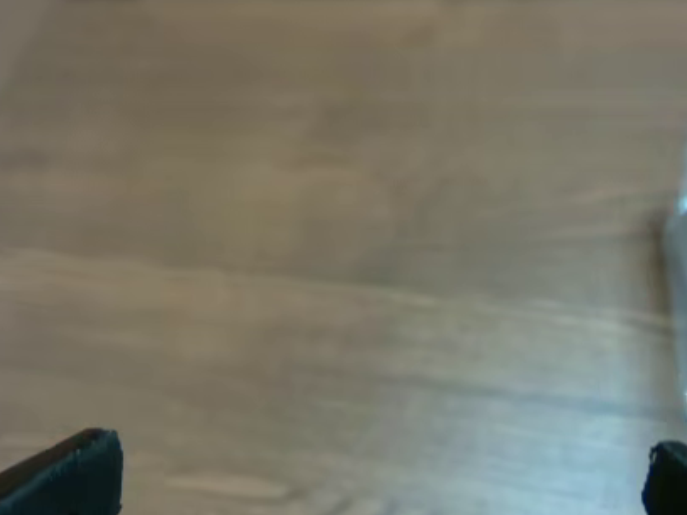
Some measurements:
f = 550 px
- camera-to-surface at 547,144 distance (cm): 49
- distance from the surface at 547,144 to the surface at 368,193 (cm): 17
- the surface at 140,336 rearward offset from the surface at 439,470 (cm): 10
